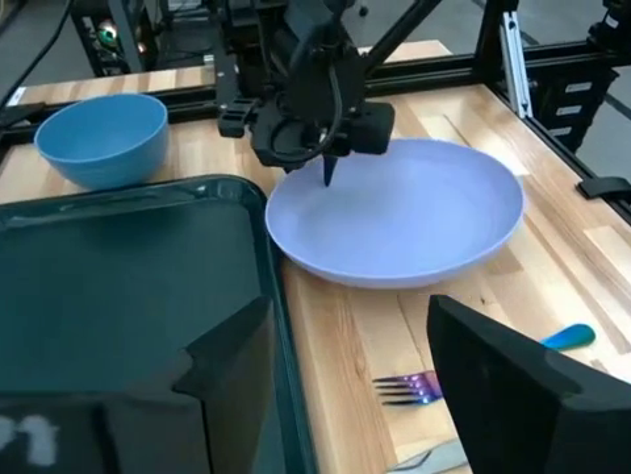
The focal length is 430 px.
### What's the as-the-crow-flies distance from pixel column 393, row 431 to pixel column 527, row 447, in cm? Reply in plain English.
It comes to 27.0 centimetres.

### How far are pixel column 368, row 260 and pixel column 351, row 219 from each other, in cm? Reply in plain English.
Just about 6.3 centimetres.

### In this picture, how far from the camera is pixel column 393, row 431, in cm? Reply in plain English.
Pixel column 393, row 431 sits about 31.0 centimetres away.

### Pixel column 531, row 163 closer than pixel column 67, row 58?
yes

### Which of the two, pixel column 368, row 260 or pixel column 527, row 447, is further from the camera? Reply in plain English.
Pixel column 368, row 260, I'd say.

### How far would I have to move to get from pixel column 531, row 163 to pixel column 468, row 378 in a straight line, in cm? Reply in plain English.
It comes to 52.2 centimetres.

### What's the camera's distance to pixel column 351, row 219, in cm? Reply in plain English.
Looks like 46.2 centimetres.

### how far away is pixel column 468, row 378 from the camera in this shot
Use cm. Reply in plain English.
Its depth is about 8.3 centimetres.

